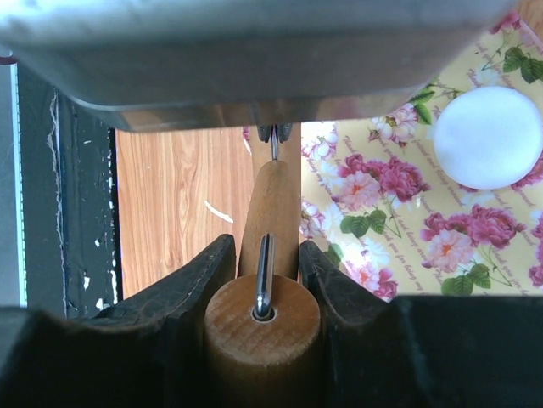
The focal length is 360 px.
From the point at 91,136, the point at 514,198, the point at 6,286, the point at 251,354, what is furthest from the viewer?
the point at 6,286

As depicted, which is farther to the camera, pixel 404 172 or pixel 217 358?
pixel 404 172

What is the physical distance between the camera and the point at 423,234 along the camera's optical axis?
0.28 meters

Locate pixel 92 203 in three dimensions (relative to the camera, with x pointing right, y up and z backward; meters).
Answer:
(-0.185, 0.000, -0.379)

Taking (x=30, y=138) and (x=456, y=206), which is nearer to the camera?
(x=456, y=206)

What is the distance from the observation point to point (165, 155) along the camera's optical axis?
1.153 ft

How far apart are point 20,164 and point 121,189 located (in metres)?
0.14

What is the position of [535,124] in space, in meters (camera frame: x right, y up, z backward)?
(0.179, 0.054, -0.239)

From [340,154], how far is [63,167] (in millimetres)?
292

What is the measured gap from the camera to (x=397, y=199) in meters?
0.28

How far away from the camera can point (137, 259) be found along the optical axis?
36.2cm

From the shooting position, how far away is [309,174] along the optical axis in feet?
1.00

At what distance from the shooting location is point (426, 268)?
10.89 inches

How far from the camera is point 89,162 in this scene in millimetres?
379

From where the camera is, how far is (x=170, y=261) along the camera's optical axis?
0.35 metres

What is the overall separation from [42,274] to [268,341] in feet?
1.34

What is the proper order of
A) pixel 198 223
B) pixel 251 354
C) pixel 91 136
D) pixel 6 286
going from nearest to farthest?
pixel 251 354 < pixel 198 223 < pixel 91 136 < pixel 6 286

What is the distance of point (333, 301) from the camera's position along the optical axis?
0.279 feet

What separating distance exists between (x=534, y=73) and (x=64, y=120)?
428 millimetres

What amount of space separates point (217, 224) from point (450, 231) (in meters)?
0.20

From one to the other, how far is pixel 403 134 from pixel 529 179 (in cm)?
9.4

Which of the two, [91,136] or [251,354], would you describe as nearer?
[251,354]

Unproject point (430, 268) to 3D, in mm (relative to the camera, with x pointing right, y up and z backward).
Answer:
(122, -49, -276)
